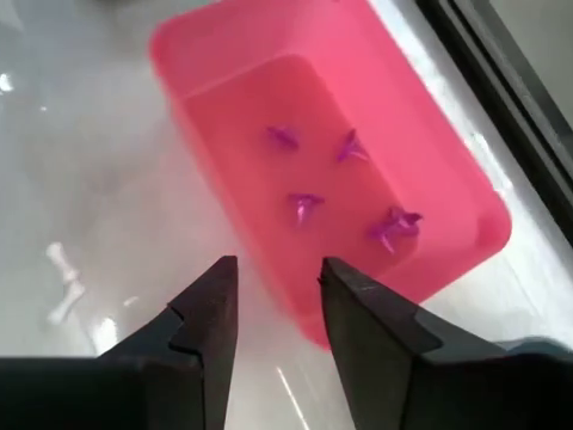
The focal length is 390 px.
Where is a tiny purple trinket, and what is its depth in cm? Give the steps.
Position in the image: (282, 135)
Edges: (269, 126), (298, 146)
Apparent size = √((298 − 269)² + (146 − 126)²) = 35 px
True size ≈ 2.4 cm
Depth = focal length × true size ÷ apparent size = 390 × 2.4 ÷ 35 = 26.7 cm
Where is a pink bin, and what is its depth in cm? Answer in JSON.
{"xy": [295, 63], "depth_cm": 27.4}
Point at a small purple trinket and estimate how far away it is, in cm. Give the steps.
Position in the image: (399, 225)
Edges: (382, 243), (412, 213)
Apparent size = √((412 − 382)² + (243 − 213)²) = 42 px
True size ≈ 2.7 cm
Depth = focal length × true size ÷ apparent size = 390 × 2.7 ÷ 42 = 25.1 cm
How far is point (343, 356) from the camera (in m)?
0.089
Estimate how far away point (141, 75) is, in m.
0.259
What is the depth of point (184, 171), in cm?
24.8
